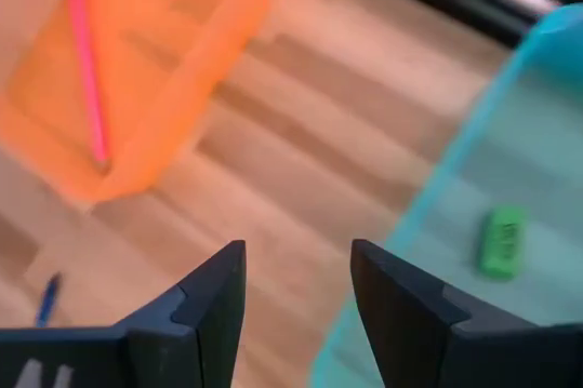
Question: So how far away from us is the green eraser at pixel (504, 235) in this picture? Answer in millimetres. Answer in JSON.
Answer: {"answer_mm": 231}

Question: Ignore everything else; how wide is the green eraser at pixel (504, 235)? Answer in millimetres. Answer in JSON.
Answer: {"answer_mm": 25}

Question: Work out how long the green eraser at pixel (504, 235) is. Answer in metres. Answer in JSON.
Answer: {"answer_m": 0.049}

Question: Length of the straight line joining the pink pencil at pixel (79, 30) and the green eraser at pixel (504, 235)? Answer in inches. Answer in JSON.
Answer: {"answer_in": 14.1}

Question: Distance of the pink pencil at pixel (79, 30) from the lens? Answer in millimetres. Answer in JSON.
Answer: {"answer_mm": 289}

